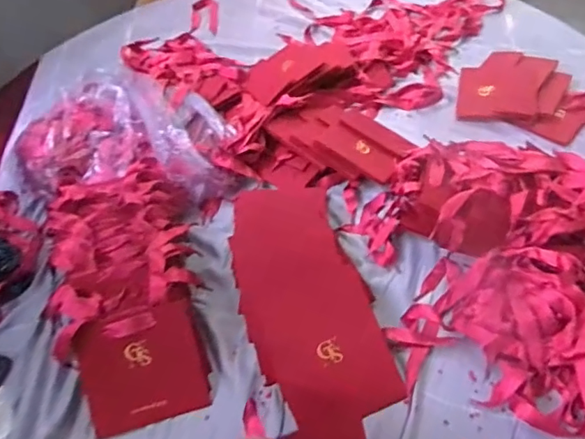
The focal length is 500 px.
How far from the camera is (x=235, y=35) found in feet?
3.883

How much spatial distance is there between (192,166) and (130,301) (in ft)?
0.866

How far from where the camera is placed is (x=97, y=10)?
1.768 metres

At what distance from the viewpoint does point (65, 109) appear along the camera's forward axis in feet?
2.957

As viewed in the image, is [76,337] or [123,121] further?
[123,121]

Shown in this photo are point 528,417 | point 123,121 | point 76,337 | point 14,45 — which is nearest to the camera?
point 528,417

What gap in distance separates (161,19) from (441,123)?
734 millimetres

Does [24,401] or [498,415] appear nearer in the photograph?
[498,415]

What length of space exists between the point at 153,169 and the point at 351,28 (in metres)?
0.571

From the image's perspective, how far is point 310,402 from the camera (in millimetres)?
611

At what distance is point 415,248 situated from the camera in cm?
74.5

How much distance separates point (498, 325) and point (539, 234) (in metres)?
0.148

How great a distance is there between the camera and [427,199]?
69.1 cm

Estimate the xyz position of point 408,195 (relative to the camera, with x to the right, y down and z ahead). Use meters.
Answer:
(0.175, -0.036, 0.741)

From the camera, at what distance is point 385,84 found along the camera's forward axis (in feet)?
3.353

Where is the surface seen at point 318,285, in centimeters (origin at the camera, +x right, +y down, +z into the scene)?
(3.6, 8.7, 67.0)

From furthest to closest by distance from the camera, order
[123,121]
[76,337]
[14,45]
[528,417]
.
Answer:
[14,45] > [123,121] > [76,337] > [528,417]

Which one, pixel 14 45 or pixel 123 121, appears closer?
pixel 123 121

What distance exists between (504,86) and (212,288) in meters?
0.651

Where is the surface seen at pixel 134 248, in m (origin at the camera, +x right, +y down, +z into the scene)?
(-0.218, 0.041, 0.737)

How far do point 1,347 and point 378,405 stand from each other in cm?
53.2

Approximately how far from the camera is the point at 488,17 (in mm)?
1105

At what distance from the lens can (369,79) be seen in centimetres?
97.8
